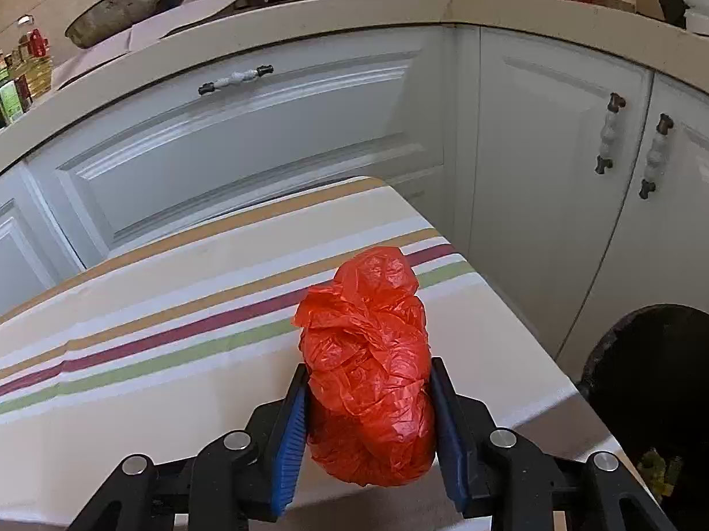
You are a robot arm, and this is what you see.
Question: Measured side to side, is the red plastic bag larger than 0.67 inches? Reply YES or NO.
Answer: YES

Question: Estimate how far from the lens the red plastic bag is. Roughly is fine.
Answer: ~4 inches

Question: camera to the striped cloth distance pls
Roughly is fine.
Answer: ~7 inches

